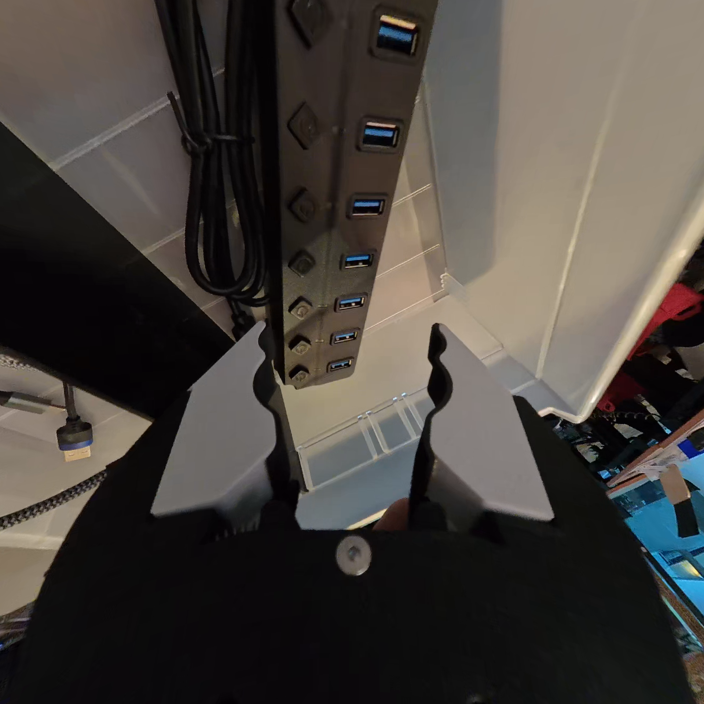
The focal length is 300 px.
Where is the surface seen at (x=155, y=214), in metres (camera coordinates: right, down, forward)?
(-0.078, -0.054, 0.117)

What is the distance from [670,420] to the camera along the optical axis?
5.881 ft

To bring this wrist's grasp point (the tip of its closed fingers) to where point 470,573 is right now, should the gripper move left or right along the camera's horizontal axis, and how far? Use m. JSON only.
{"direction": "right", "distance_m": 0.019}

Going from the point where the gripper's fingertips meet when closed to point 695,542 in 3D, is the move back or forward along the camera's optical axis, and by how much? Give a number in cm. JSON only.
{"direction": "forward", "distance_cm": 403.4}

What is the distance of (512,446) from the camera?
74 millimetres

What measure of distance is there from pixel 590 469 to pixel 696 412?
8.281 ft

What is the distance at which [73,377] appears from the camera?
0.070 metres

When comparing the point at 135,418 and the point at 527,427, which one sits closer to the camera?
the point at 527,427

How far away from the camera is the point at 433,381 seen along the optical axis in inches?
4.22

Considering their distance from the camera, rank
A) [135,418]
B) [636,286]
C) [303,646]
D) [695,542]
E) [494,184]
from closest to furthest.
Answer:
[303,646] → [636,286] → [494,184] → [135,418] → [695,542]

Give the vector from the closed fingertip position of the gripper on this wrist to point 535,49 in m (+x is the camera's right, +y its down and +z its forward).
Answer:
(0.047, -0.063, -0.076)

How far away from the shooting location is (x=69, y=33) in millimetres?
82

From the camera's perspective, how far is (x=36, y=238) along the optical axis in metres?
0.079

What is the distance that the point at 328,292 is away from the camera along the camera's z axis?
0.129 m

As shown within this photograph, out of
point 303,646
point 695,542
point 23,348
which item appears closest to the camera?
point 303,646

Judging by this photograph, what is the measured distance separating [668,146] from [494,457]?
0.247ft

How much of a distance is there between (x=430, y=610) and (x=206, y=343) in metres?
0.132

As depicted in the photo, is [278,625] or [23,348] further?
[23,348]

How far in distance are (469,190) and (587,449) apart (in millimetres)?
4882

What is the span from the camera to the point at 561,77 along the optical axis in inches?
2.91

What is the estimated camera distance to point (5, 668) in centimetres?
87.3

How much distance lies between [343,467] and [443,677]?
0.127 metres

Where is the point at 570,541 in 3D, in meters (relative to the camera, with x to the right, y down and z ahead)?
(0.041, 0.036, 0.056)

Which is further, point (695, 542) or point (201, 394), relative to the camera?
point (695, 542)

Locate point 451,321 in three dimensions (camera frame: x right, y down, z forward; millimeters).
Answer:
(63, -19, 186)

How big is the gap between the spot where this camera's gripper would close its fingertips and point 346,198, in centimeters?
6.3

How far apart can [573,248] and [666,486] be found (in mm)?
3414
